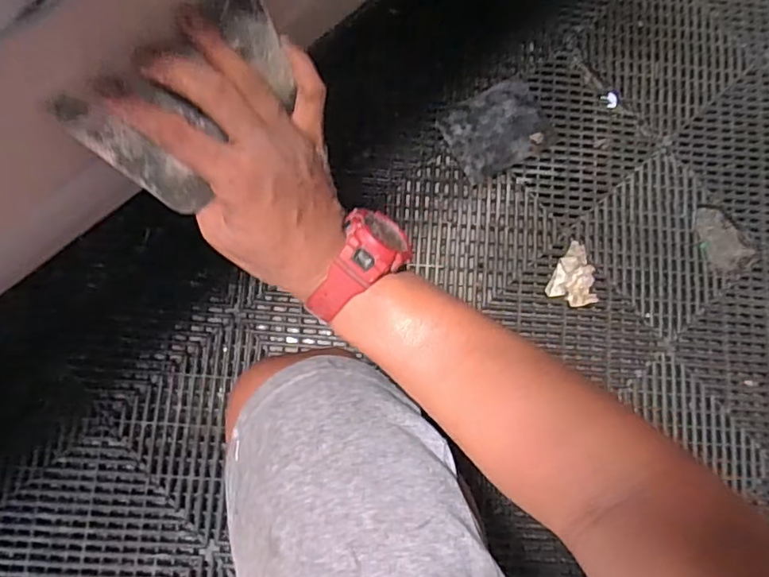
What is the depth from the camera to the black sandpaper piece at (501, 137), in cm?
78.7
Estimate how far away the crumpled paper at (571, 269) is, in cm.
74.8
